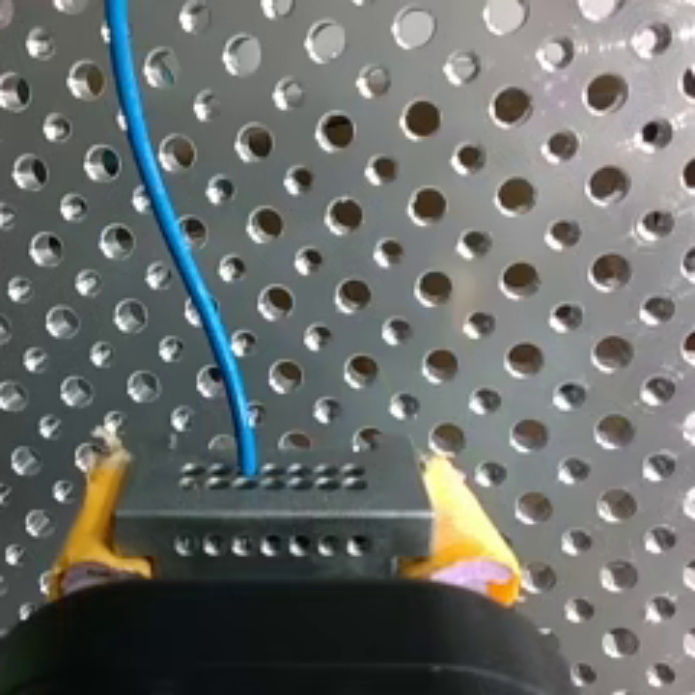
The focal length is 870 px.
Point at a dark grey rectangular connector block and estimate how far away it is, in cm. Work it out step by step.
Pixel: (325, 519)
Endpoints: (116, 516), (428, 505)
Span in the image = √((428 − 116)² + (516 − 505)²) = 312 px
Physical span ≈ 3.9 cm
Depth = focal length × physical span / span in the image = 870 × 3.9 / 312 = 10.9 cm
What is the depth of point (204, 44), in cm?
20.9
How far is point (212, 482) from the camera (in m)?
0.116
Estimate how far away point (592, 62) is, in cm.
19.4
